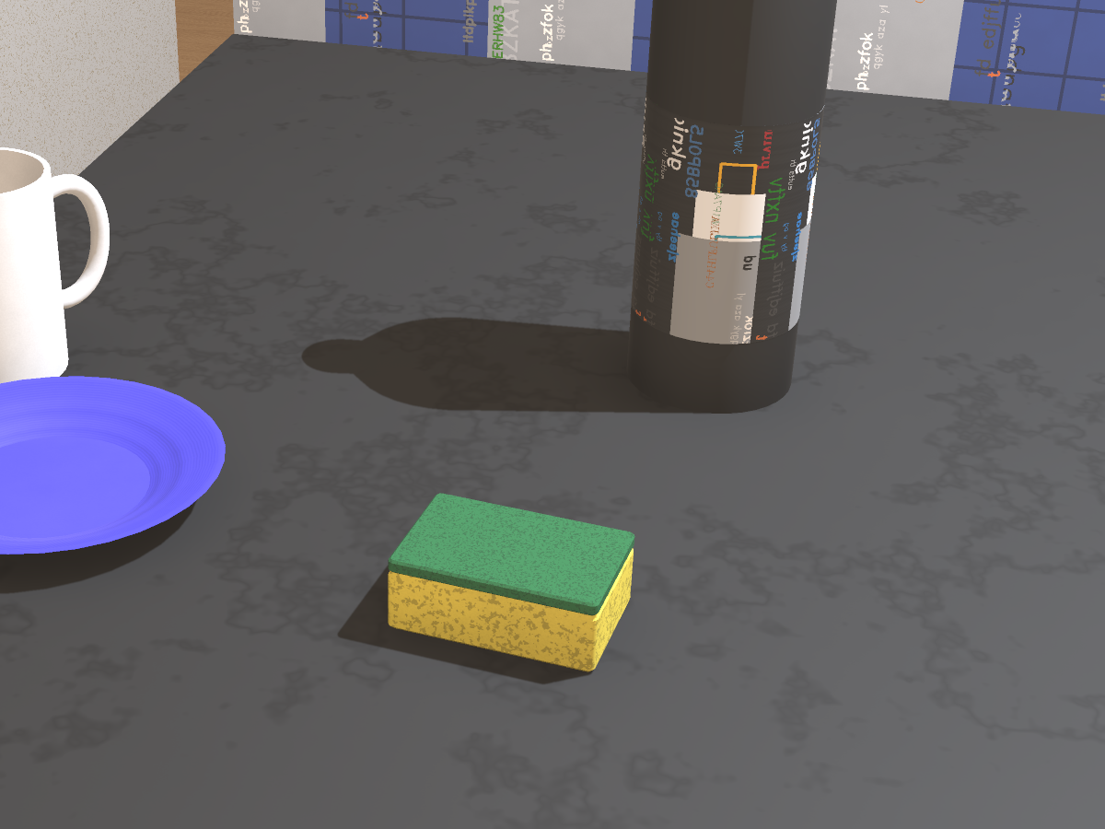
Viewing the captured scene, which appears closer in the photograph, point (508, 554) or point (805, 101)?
point (508, 554)

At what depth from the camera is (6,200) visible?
34.42 inches

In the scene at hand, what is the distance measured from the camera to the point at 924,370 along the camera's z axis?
989 millimetres

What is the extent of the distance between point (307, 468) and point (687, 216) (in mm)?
221

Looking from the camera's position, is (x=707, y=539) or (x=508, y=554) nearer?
(x=508, y=554)

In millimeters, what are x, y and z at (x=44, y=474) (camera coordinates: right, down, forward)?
(-236, 28, 846)

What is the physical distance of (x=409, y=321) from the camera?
101.4 centimetres

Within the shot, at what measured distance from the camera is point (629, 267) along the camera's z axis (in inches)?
42.99

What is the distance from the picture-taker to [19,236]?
2.908 ft

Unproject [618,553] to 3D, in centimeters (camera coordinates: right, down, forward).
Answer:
(2.7, 5.7, 75.3)

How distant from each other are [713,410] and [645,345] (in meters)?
0.048

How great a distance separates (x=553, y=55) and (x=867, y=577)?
765 millimetres

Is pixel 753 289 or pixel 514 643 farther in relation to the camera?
pixel 753 289

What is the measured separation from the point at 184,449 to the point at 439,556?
0.174 m

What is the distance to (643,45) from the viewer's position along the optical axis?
4.763 ft

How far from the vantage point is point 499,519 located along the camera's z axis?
0.772 metres

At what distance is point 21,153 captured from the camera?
3.025 ft

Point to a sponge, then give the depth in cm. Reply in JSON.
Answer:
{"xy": [511, 581], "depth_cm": 73.1}
